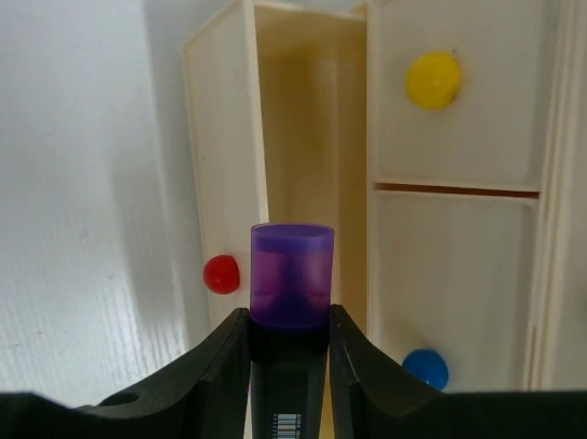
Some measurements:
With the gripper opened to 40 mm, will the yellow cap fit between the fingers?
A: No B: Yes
B
